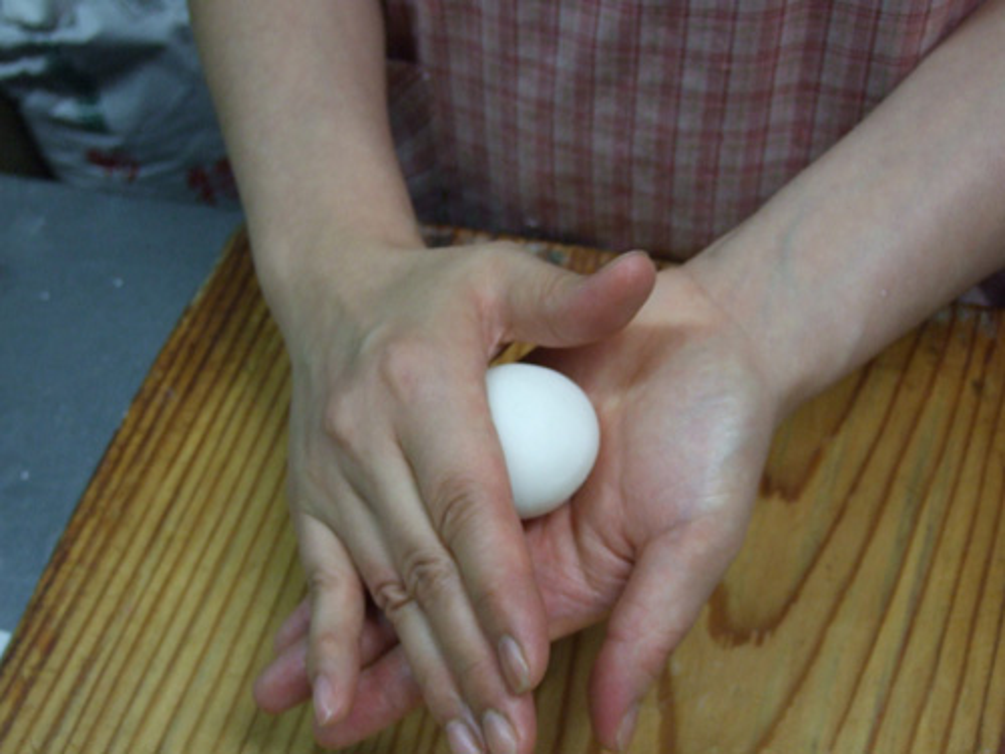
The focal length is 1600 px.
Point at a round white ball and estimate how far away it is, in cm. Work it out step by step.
Pixel: (541, 435)
Endpoints: (527, 364), (557, 505)
Size in the image = sqrt((557 - 527)^2 + (505 - 364)^2) = 144 px
Real size ≈ 3.8 cm
Depth = focal length * real size / size in the image = 1600 * 3.8 / 144 = 42.2 cm
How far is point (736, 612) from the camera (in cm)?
44.4
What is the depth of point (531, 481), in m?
0.419
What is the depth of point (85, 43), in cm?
59.3
